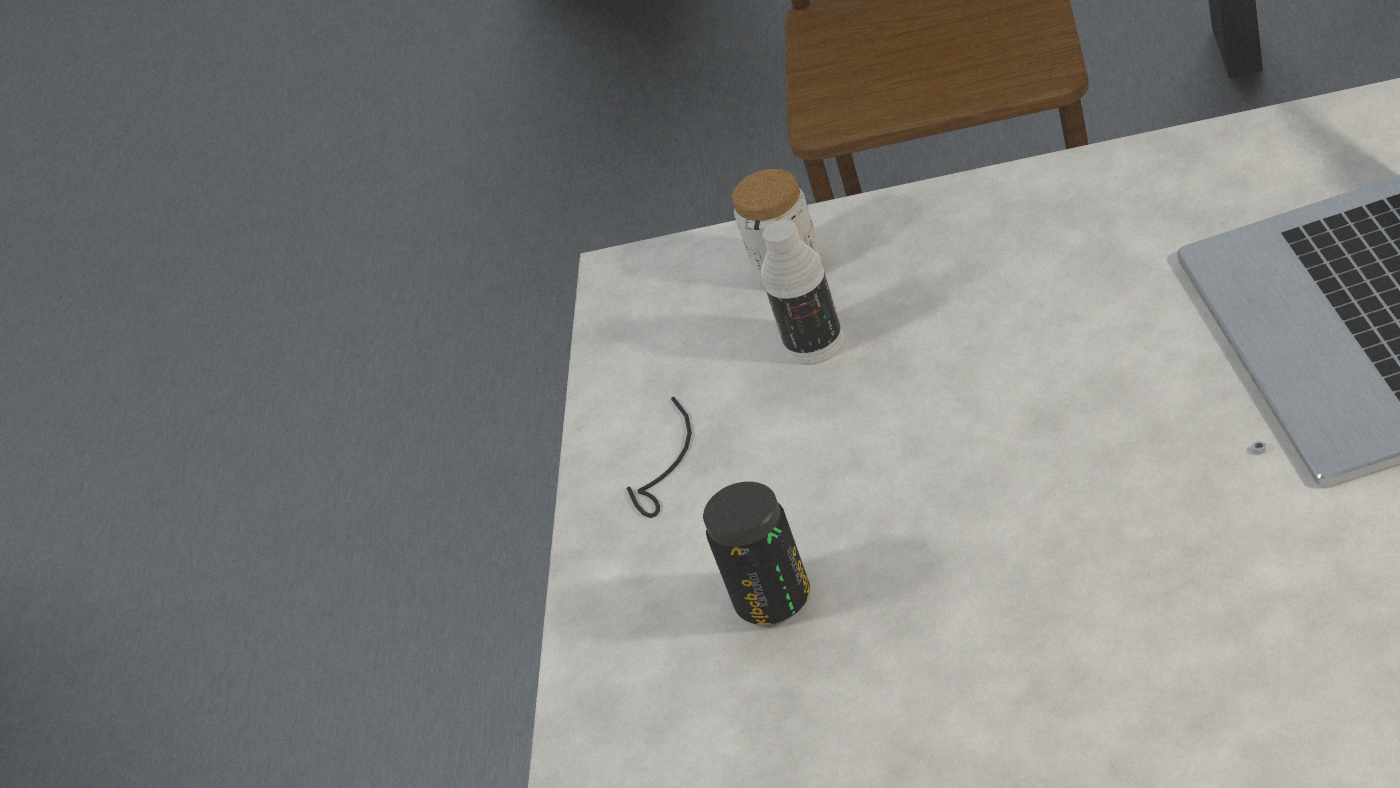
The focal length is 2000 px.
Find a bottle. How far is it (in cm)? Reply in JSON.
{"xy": [799, 296], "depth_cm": 175.5}
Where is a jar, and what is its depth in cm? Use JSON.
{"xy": [756, 553], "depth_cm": 152.8}
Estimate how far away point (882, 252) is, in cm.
190.0
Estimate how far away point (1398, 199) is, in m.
1.737
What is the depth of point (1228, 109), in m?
3.466
